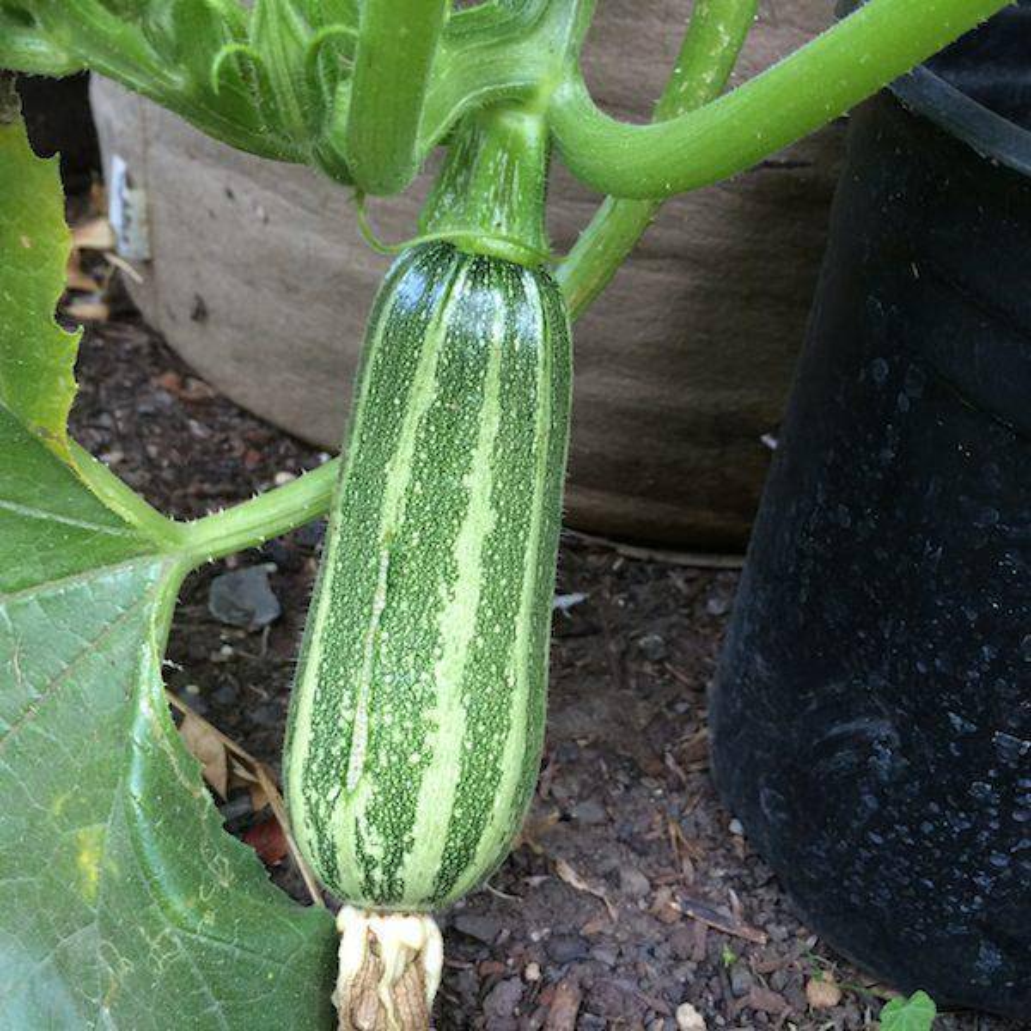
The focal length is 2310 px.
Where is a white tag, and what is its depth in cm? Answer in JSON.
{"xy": [128, 213], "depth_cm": 107.9}
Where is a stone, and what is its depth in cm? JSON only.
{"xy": [244, 598], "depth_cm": 96.8}
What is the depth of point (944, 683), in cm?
77.7
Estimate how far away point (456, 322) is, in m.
0.729
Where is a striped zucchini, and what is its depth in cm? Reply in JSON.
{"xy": [433, 588], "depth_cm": 72.5}
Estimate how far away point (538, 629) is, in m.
0.744
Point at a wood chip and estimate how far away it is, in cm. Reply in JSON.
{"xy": [720, 921], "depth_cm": 87.2}
